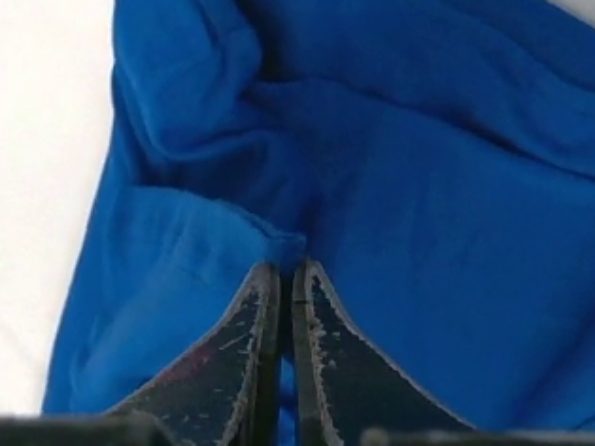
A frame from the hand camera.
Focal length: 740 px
**How far back from the lens is the spot at (x=51, y=278), in centimetres? Leave out the unit.**
38.6

**What's the 3D distance the spot at (x=165, y=87) to the spot at (x=541, y=344), in centimetres? Leave out the unit.**
15.1

**Give me the difference in range between the spot at (x=499, y=233) and the spot at (x=271, y=267), the first being farther. Answer in centimetres. Leave out the unit.**
9.9

**Compute the norm of the vector from the spot at (x=271, y=267) to the spot at (x=544, y=222). Answer in centimetres. Leave out the unit.**
12.1

**What's the depth of the spot at (x=165, y=87) in this frame, in centimetres? Leave out the unit.**
24.9

**How far does the camera sit from the spot at (x=541, y=344), in centimetres? Leave out the unit.**
24.3

